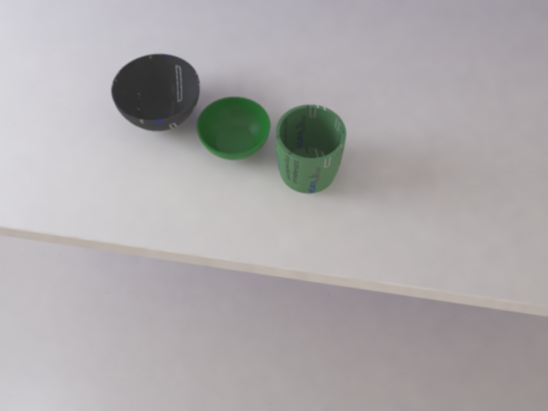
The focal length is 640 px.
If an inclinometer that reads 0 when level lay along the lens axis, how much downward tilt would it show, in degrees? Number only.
60

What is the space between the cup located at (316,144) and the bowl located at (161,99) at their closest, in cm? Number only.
12.2

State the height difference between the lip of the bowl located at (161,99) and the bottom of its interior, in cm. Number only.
6.0

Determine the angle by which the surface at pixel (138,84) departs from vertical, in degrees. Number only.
31

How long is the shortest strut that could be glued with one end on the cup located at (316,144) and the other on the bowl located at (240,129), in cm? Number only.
1.8

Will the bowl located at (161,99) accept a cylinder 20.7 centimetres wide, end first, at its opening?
Nope

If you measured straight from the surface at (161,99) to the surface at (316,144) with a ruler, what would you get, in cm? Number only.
23.7

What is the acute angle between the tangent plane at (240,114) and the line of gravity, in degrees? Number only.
37

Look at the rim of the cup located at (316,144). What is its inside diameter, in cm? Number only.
7.9

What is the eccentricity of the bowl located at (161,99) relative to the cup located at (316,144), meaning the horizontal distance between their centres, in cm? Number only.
22.6

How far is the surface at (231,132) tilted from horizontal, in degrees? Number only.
0

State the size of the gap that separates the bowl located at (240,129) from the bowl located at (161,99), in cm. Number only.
1.0

